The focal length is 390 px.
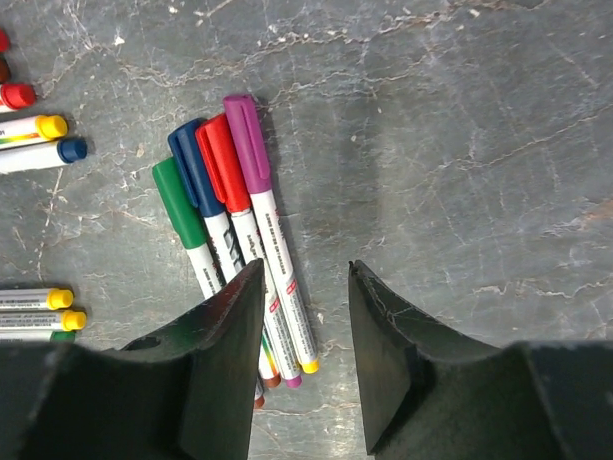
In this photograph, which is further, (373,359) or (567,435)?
(373,359)

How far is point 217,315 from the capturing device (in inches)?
3.64

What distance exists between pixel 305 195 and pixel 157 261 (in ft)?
0.27

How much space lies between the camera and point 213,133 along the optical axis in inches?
6.36

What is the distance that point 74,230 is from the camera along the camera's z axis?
0.19m

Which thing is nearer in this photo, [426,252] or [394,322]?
[394,322]

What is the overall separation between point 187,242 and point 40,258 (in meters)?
0.08

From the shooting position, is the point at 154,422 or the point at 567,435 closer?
the point at 567,435

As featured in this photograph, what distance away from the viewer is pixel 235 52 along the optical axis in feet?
0.53

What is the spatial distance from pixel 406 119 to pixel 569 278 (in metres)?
0.11

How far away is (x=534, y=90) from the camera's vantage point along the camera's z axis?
160mm

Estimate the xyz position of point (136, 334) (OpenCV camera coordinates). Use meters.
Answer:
(-0.092, 0.057, 0.211)

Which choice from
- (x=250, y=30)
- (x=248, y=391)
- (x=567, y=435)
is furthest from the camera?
(x=250, y=30)

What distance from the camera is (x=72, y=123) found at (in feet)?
0.57

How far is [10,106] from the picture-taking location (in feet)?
0.53

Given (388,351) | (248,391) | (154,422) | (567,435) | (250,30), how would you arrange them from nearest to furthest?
(567,435), (154,422), (388,351), (248,391), (250,30)

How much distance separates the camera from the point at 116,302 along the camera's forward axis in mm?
205

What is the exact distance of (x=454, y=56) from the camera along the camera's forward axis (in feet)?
0.51

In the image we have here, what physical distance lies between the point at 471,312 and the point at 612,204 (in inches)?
3.17

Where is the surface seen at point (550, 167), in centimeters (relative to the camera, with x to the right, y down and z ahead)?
(10.8, -2.8, 17.0)

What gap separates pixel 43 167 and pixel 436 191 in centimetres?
17.6

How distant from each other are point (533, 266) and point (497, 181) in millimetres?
48

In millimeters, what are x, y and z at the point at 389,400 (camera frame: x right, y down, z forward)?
(16, 33, 76)
